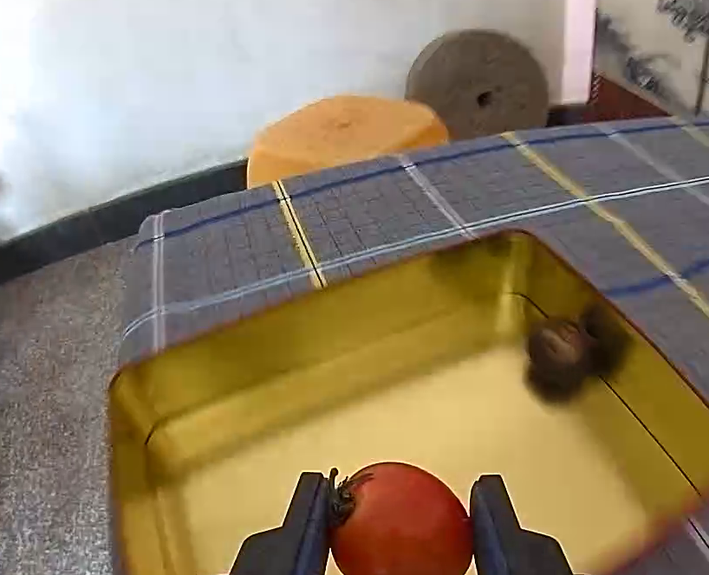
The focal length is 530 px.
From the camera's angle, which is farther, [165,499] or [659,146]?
[659,146]

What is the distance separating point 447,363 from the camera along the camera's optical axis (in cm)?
28.2

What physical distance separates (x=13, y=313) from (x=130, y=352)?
1.489 metres

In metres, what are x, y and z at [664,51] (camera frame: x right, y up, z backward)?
(0.825, 0.685, -1.190)

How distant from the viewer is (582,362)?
0.810 ft

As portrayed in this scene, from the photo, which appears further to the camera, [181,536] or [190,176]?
[190,176]

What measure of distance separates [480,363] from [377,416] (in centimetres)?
6.4

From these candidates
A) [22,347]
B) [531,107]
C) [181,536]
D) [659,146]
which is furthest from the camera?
[531,107]

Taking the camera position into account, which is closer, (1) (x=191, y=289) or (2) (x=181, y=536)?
(2) (x=181, y=536)

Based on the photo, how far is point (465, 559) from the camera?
94 millimetres

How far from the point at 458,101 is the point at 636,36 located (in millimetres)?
582

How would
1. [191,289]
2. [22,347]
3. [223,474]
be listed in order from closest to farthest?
1. [223,474]
2. [191,289]
3. [22,347]

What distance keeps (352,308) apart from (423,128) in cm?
69.2

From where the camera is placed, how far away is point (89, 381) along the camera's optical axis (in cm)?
119.5

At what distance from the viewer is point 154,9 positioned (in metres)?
1.267

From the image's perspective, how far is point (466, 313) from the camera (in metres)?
0.300

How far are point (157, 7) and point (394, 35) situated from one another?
69.1 cm

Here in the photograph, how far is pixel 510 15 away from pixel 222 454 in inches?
65.19

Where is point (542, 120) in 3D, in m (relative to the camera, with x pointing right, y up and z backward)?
(0.598, 0.561, -1.615)

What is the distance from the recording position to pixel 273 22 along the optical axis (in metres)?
1.379

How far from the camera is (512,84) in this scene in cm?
152.6

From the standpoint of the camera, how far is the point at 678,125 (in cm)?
49.5

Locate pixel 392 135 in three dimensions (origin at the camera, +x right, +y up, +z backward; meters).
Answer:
(0.060, 0.259, -0.878)
